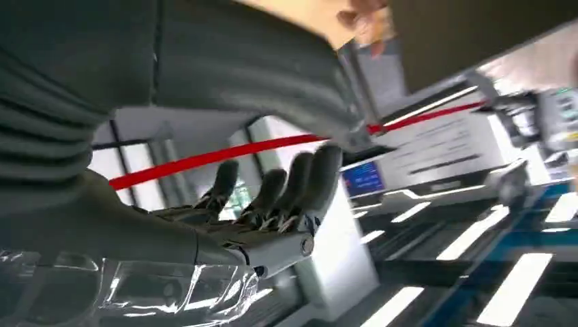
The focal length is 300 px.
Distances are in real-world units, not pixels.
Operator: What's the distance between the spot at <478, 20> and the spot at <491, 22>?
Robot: Around 1.0 cm
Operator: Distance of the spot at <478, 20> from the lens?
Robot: Around 23.7 cm
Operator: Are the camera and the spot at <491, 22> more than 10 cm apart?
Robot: Yes
